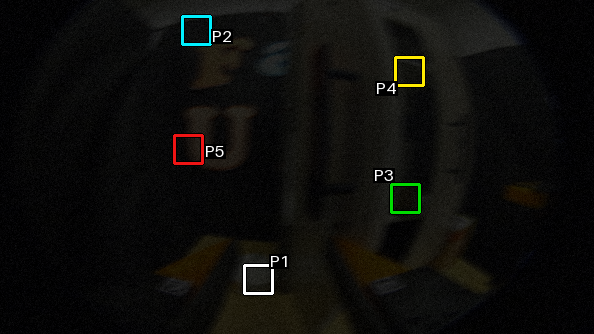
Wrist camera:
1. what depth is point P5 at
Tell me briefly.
Approximately 0.700 metres.
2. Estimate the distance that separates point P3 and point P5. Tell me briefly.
It comes to 0.813 metres.
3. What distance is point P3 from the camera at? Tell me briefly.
It's 0.389 metres away.
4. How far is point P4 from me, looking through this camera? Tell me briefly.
Somewhere near 0.416 metres.
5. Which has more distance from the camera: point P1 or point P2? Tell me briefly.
Point P2, it's more distant.
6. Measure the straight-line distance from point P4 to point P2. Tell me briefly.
I'd say 0.994 metres.
